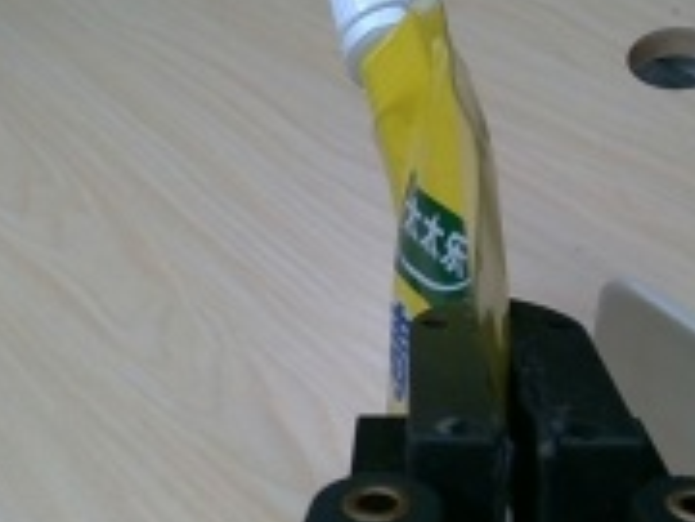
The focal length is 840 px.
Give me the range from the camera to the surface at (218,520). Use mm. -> 312 millimeters
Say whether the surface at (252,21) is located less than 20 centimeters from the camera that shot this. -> No
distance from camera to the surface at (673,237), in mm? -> 346 millimeters
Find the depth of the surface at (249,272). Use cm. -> 38.8 centimeters
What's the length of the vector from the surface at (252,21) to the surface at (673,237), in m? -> 0.292 meters
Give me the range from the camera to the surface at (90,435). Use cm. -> 35.1 centimeters
